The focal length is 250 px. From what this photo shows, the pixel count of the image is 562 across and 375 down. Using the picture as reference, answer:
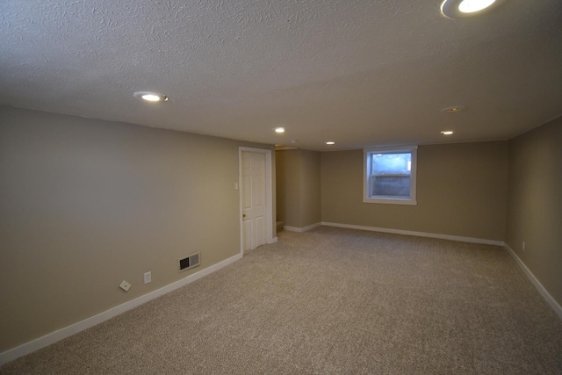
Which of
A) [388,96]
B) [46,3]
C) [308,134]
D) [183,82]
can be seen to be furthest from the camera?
[308,134]

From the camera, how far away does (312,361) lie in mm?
1999

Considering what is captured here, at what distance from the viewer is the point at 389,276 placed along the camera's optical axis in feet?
11.7

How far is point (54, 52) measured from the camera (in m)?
1.12

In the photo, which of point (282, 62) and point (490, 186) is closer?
point (282, 62)

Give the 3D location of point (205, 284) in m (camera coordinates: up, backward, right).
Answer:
(-1.33, -3.38, -1.03)

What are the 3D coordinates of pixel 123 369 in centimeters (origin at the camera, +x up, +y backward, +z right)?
(-143, -194, -124)

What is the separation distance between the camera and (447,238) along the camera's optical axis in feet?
17.3

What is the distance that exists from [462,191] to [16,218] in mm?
6665

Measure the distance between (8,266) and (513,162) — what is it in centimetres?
686

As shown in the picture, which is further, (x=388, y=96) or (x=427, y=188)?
(x=427, y=188)

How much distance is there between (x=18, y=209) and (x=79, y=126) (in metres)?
0.87

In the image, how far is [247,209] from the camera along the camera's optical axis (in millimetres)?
4637

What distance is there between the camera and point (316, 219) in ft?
22.0

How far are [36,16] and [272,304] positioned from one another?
2897 millimetres

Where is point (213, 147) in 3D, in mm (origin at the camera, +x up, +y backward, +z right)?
(612, -3730, -1018)

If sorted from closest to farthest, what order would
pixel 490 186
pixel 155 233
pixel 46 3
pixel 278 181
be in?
pixel 46 3 < pixel 155 233 < pixel 490 186 < pixel 278 181

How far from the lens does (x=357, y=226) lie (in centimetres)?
636

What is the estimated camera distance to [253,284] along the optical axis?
3.37 metres

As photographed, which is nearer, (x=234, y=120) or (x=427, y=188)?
(x=234, y=120)

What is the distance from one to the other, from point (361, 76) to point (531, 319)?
9.96 feet

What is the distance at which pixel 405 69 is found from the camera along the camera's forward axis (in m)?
1.36

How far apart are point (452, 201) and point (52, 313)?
6464 millimetres
